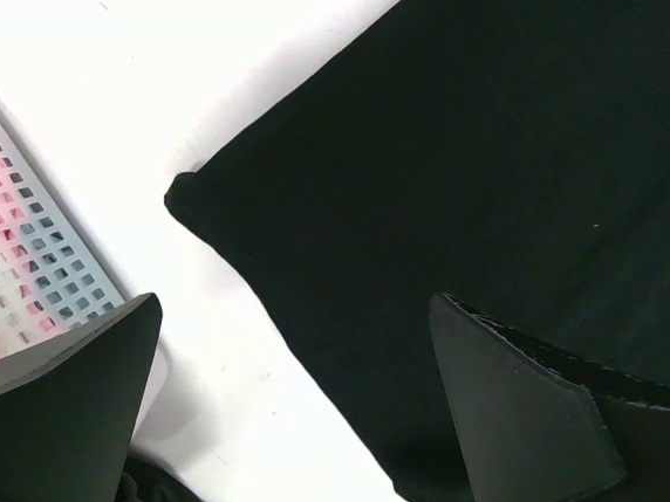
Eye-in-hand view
**Question:** If the left half of the photo were blacked out, could you still see the part of the white perforated basket at (5, 261)?
**Answer:** no

**Question:** Counting pixel columns from the left edge, does the white perforated basket at (5, 261) come after the middle column?
**Answer:** no

